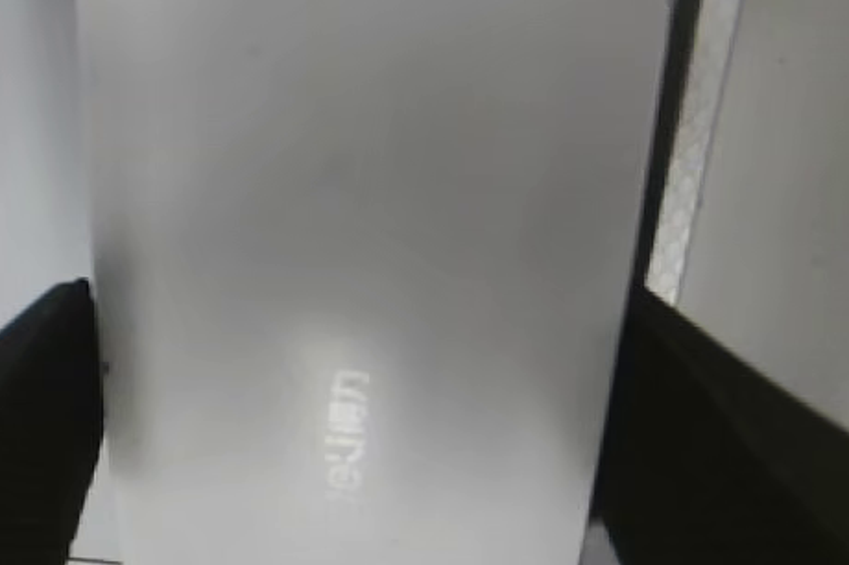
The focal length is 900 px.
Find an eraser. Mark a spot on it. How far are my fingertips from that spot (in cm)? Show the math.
Where the fingertips would meet: pixel (335, 341), depth ~ 12.1 cm
Eraser: pixel (358, 167), depth ~ 9.4 cm
Ahead = object depth - fingertip depth = 9.4 - 12.1 = -2.7 cm
Right of the fingertips ~ 0.3 cm
Down from the fingertips ~ -2.4 cm
Straight-line distance = sqrt(ahead**2 + right**2 + down**2) = sqrt((-2.7)**2 + 0.3**2 + (-2.4)**2) = 3.6 cm
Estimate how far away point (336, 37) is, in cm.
9.0
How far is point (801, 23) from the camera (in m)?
0.13
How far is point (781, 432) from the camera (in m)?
0.08
